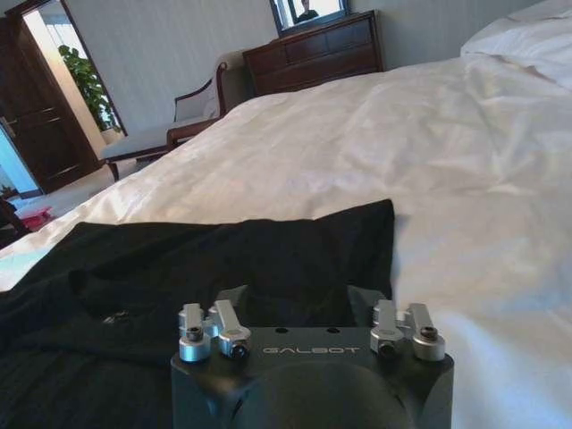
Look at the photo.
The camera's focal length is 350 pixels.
(1) Depth reading at the surface at (263,274)?
Solution: approximately 38 cm
(2) From where this photo was taken, how far away is the surface at (273,86)?
Solution: approximately 314 cm
(3) From the camera, how far is the shirt near (224,251)?
Solution: approximately 44 cm
(4) I want the one farther from the camera, the surface at (136,261) or the surface at (50,96).
Solution: the surface at (50,96)
(5) How far is the shirt near (224,251) from the surface at (288,68)?
Solution: approximately 292 cm
(6) depth of the surface at (523,337)
Solution: approximately 23 cm
(7) Give the depth of the surface at (288,68) relative to the camera.
Solution: approximately 303 cm
(8) How far does the surface at (90,137) lie from the point of view of this shot?
Solution: approximately 490 cm
